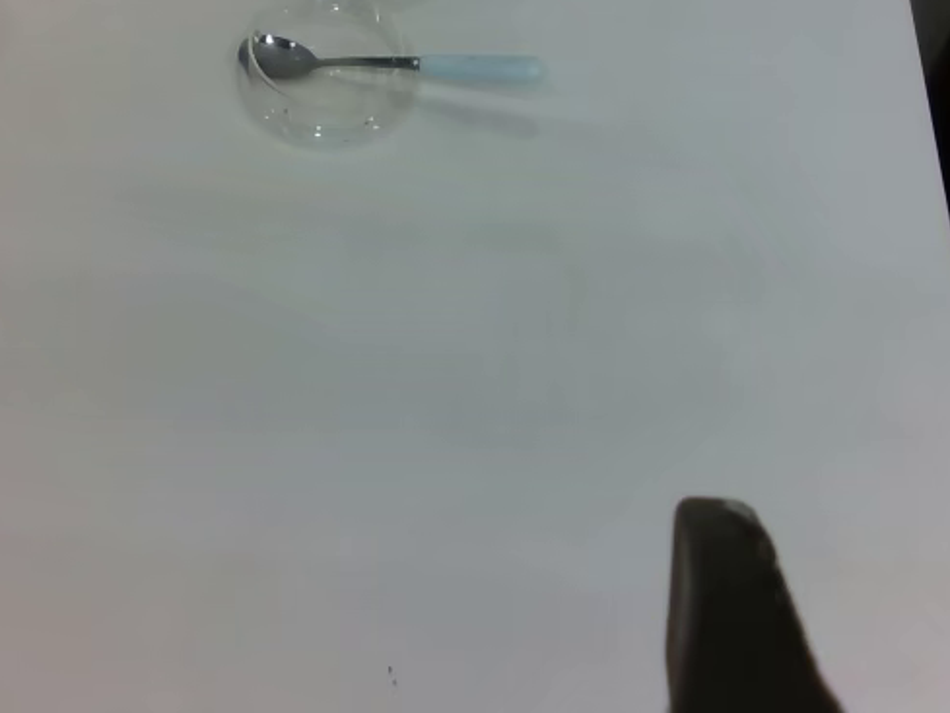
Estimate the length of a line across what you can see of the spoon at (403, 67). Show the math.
Real size ≈ 14.5 cm
Opposite edges: (239, 53), (537, 79)
Size in pixels = √((537 − 239)² + (79 − 53)²) = 299 px
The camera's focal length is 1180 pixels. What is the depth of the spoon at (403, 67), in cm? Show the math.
Distance = focal length × real size ÷ size in pixels = 1180 × 14.5 ÷ 299 = 57.2 cm
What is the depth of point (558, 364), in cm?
50.6
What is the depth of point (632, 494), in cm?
47.9
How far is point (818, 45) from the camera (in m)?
0.617
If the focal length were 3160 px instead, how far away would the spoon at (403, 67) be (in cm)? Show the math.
Distance = focal length × real size ÷ size in pixels = 3160 × 14.5 ÷ 299 = 153.2 cm
